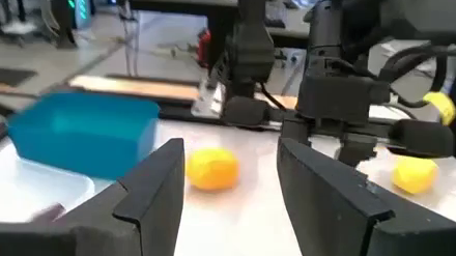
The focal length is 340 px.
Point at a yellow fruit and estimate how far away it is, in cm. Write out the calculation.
Pixel: (211, 166)
Opposite edges: (212, 148), (212, 190)
Apparent size = 190 - 148 = 42 px
Actual size ~ 5.3 cm
Distance from the camera = focal length * actual size / apparent size = 340 * 5.3 / 42 = 42.9 cm
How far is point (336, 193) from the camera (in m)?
0.071
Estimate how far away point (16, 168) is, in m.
0.460
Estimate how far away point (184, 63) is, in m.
3.552
